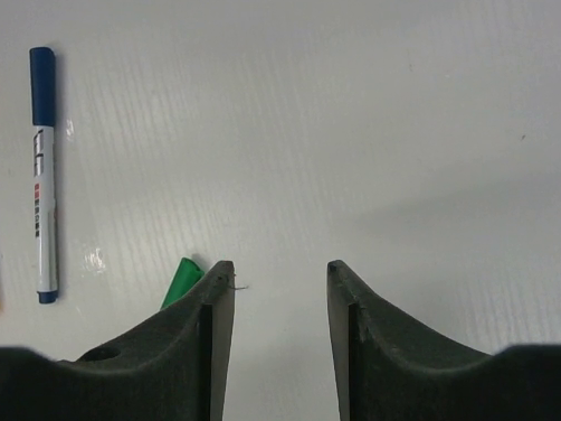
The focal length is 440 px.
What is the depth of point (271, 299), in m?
0.23
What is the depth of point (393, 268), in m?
0.21
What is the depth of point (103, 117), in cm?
23.9
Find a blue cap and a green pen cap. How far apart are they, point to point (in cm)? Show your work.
Blue cap: at (41, 55), depth ≈ 23.4 cm
Green pen cap: at (190, 272), depth ≈ 22.7 cm
Offset in the image plane ≈ 14.2 cm
Depth offset = 23.4 - 22.7 = 0.7 cm
Total distance = √(offset in the image plane² + depth offset²) = √(14.2² + 0.7²) = 14.2 cm
